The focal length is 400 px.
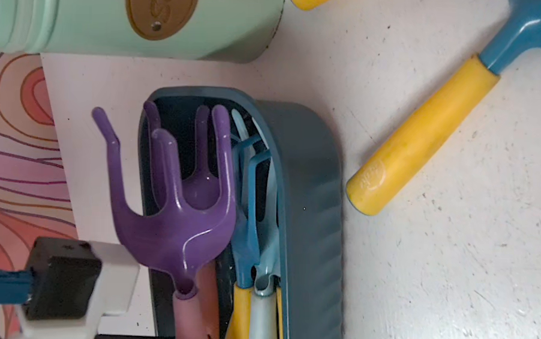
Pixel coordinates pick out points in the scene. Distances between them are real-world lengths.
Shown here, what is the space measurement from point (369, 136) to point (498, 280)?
10.5 cm

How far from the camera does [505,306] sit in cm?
19.0

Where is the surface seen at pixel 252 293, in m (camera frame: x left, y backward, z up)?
(0.011, -0.294, -0.082)

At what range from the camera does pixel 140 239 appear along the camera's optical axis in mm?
278

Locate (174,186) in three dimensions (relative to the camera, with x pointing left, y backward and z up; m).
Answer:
(0.060, -0.284, -0.011)

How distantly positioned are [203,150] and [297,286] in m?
0.12

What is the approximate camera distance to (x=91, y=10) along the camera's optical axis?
0.22 m

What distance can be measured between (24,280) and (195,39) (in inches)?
5.97

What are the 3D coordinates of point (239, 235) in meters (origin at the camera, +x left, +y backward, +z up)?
(0.019, -0.285, -0.043)

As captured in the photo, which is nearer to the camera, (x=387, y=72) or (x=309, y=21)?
(x=387, y=72)

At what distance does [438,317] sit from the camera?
222 millimetres

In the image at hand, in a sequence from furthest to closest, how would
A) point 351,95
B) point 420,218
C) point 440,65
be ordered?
point 351,95
point 420,218
point 440,65

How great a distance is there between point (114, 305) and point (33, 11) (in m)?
0.14

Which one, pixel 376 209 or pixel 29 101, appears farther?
pixel 29 101

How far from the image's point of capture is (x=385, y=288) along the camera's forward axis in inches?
9.77

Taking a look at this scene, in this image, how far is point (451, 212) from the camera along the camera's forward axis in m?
0.21

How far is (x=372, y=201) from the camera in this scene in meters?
0.22

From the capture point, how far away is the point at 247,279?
0.30m

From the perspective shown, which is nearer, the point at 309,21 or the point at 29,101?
the point at 309,21

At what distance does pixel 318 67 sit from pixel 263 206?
9.5 centimetres

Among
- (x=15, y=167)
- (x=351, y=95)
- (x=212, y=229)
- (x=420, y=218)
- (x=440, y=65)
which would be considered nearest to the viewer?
(x=440, y=65)

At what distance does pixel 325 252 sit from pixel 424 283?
0.06 meters

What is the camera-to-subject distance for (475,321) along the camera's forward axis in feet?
0.67
